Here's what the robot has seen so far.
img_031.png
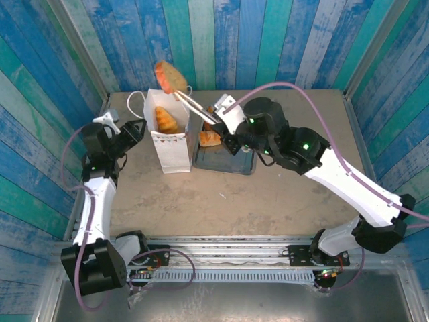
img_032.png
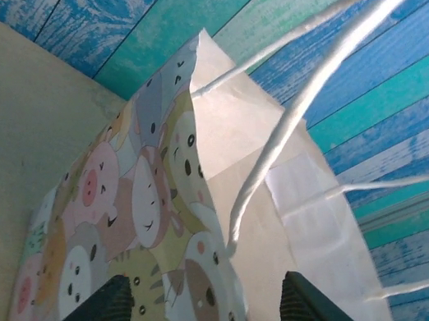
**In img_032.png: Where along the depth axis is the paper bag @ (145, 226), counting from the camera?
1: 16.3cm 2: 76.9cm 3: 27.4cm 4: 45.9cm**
1

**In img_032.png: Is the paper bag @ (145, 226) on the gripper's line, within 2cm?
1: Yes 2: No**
2

